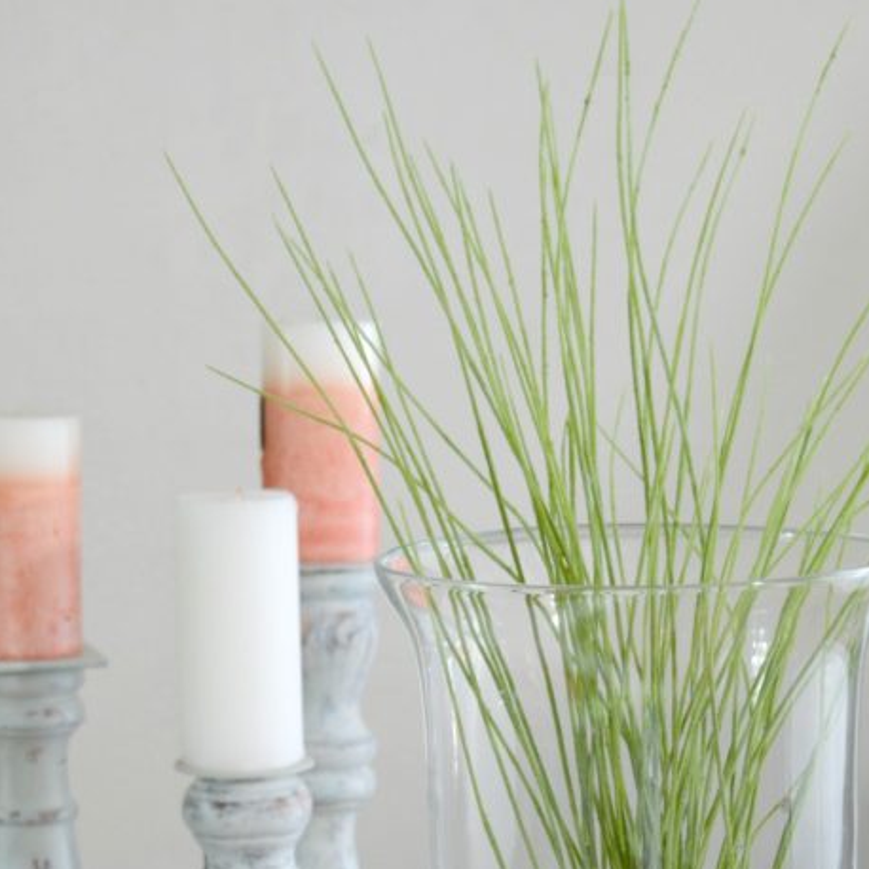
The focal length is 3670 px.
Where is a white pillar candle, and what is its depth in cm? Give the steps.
Pixel: (240, 634)
Edge pixels: (236, 492), (241, 773)
Size in pixels = √((241 - 236)² + (773 - 492)²) = 281 px
True size ≈ 14.3 cm
Depth = focal length × true size / size in pixels = 3670 × 14.3 / 281 = 186.8 cm
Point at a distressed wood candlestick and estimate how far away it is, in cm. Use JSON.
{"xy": [334, 820], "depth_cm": 203.8}
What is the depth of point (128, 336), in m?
2.638
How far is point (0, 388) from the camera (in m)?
2.601
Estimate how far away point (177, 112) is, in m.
2.612
